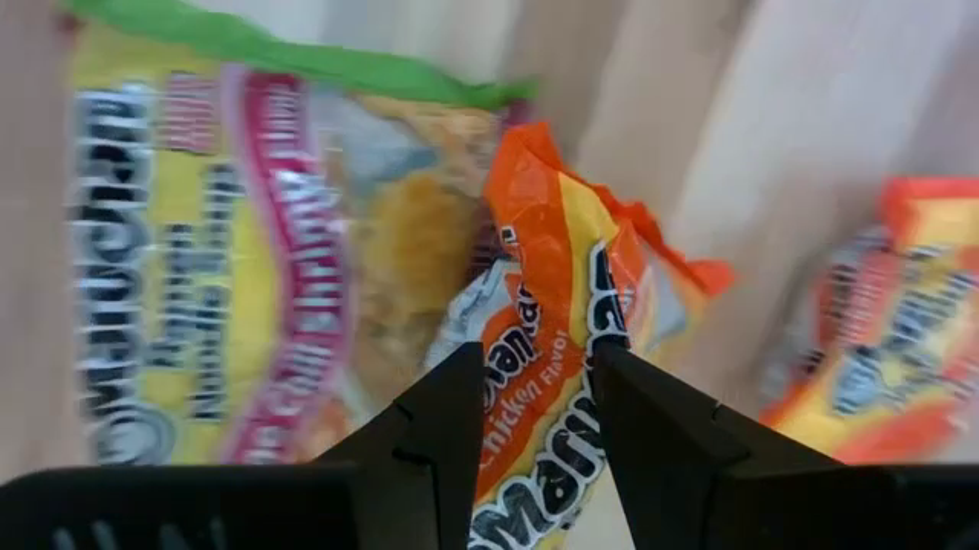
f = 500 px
**Please say distance from gripper finger tip until the orange-trimmed packet at [875, 410]. In meters, please.**
0.142 metres.

